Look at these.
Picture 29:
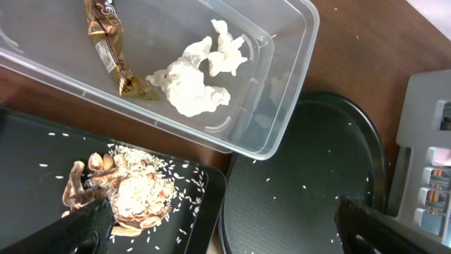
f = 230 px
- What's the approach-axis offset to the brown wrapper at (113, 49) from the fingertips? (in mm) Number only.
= 178
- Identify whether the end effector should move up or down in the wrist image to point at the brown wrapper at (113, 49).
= up
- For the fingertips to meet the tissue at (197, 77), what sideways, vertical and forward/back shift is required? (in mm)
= left by 32, up by 9, forward by 186
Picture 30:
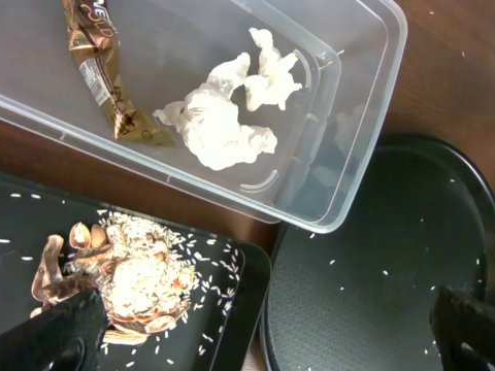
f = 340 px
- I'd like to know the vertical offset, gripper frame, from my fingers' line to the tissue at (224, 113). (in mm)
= up by 9
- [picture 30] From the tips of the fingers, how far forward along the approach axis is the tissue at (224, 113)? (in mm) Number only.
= 185
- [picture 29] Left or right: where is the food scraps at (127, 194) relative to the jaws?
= left
